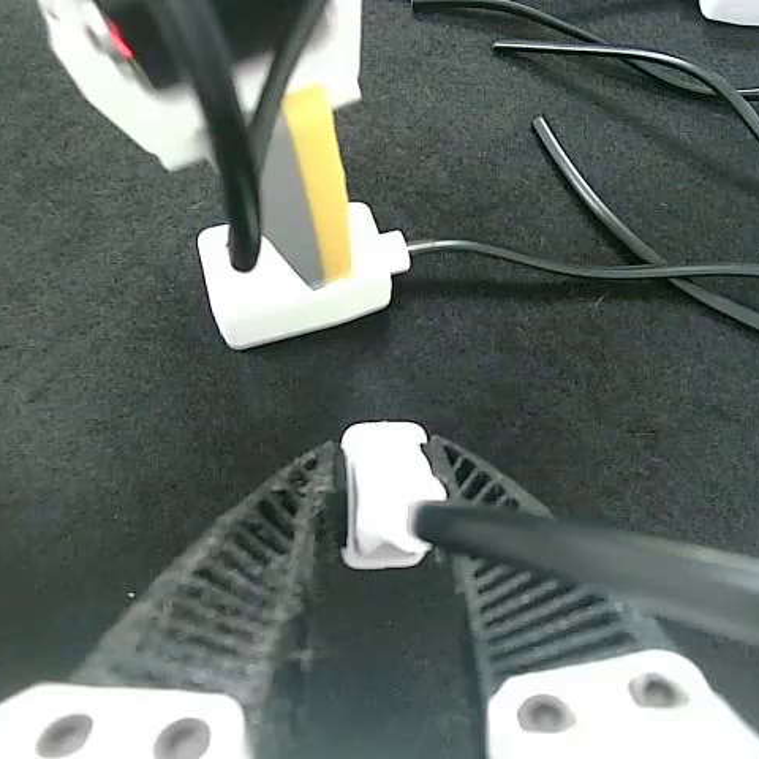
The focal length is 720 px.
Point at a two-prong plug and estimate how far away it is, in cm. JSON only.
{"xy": [378, 519], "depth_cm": 11.8}
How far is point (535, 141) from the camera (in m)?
0.240
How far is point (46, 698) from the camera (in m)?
0.074
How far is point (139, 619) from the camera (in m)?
0.088
